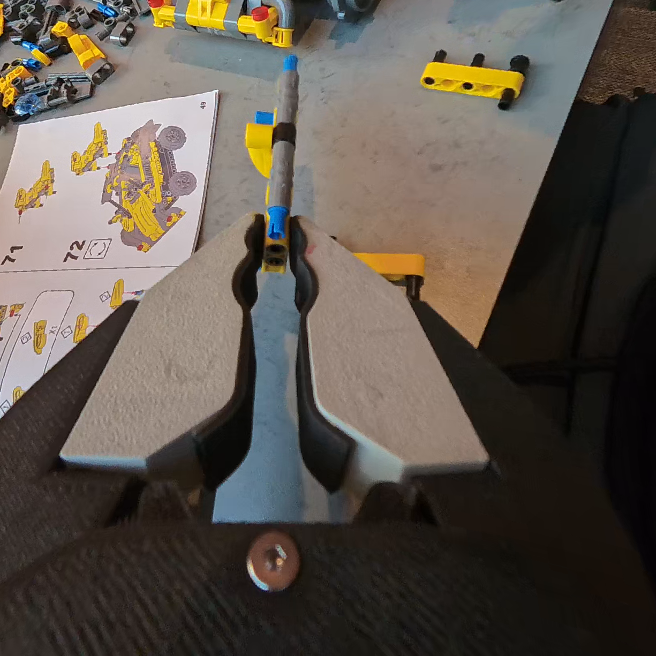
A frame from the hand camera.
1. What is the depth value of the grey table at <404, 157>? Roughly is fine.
18 centimetres.
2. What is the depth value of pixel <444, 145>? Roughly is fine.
18 centimetres.
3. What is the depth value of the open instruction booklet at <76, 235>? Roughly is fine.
19 centimetres.
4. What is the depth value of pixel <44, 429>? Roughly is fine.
7 centimetres.
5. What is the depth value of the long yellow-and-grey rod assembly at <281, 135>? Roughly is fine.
12 centimetres.
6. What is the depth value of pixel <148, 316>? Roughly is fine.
9 centimetres.
